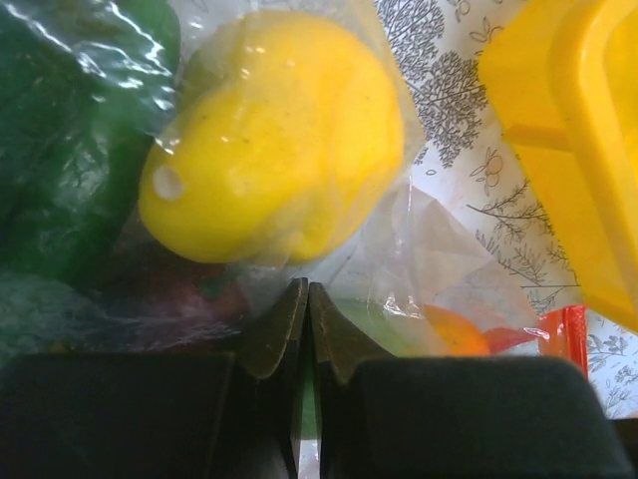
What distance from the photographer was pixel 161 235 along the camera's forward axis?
114mm

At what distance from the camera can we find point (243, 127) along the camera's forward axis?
0.105 m

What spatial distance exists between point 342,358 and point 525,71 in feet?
0.459

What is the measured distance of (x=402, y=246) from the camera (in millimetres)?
191

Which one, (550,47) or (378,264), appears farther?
(378,264)

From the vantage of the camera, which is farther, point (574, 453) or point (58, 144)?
point (58, 144)

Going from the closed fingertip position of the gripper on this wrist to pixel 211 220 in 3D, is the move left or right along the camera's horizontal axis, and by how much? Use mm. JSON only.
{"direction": "left", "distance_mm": 27}

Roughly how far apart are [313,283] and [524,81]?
0.118 metres

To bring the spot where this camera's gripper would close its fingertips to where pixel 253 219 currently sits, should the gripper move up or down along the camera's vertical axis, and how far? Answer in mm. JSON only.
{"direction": "up", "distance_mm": 25}

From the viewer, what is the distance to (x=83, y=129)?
0.328ft

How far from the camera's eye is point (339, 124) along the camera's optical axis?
118 millimetres

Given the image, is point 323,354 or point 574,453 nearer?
point 574,453

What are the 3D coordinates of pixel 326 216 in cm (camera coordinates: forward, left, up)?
(12.7, -0.5, 0.9)

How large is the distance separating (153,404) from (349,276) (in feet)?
0.510

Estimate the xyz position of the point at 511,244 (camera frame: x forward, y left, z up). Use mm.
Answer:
(229, -118, -1)

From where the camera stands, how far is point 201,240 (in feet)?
0.376

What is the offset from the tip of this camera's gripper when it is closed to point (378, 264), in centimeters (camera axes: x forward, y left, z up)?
(3.9, -3.4, 0.8)

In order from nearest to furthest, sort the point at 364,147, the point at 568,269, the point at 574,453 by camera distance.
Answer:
the point at 574,453, the point at 364,147, the point at 568,269

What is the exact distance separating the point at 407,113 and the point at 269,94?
85 mm

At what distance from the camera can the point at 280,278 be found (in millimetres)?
150

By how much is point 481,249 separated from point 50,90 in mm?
207

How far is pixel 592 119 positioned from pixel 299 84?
102mm

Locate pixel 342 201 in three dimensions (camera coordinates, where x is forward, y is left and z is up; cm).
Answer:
(12.7, -1.0, 1.4)

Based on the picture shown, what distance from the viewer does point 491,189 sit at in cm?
20.9

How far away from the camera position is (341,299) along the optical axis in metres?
0.183

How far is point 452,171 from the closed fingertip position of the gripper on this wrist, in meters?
0.101

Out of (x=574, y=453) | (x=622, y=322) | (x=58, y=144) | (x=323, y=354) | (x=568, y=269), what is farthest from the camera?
(x=568, y=269)
